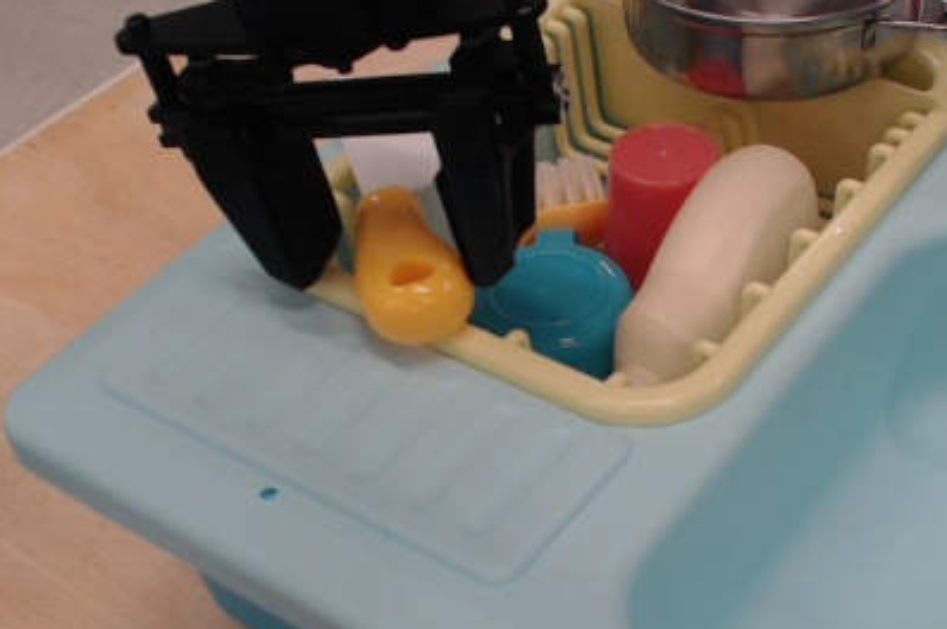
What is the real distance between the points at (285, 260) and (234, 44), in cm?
5.7
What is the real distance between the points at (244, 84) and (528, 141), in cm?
6.8
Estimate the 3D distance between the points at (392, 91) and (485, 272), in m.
0.047
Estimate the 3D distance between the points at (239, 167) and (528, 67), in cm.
7.4
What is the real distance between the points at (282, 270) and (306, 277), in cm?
0.7
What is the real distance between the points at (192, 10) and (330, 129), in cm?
4.2
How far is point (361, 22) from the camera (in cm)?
30.9
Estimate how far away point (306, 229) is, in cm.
36.1
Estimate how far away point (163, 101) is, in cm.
34.3
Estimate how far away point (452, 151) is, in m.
0.321
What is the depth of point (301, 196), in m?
0.359
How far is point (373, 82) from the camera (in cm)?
33.2
